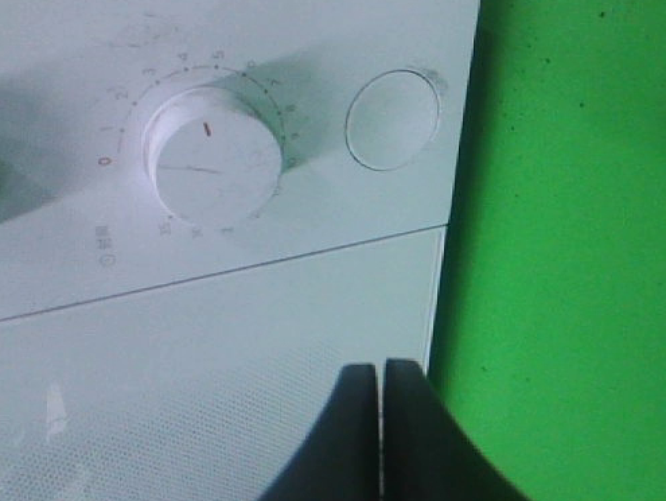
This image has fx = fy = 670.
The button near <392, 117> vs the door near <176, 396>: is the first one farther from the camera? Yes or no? No
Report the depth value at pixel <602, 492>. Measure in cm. Maybe 22.1 centimetres.
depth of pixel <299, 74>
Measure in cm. 19.5 centimetres, roughly.
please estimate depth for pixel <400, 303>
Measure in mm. Pixel <400, 303> sits about 261 millimetres away.
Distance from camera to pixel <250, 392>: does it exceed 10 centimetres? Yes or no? Yes
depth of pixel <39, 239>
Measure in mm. Roughly 195 millimetres from the viewpoint.
